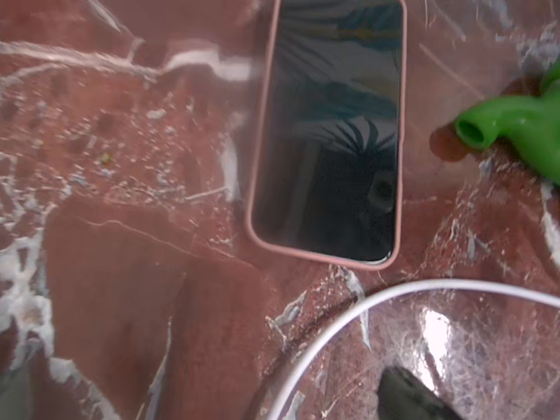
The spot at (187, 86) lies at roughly 20 cm from the camera.
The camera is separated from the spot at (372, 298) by 19 cm.
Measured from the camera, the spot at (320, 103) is 21 cm away.
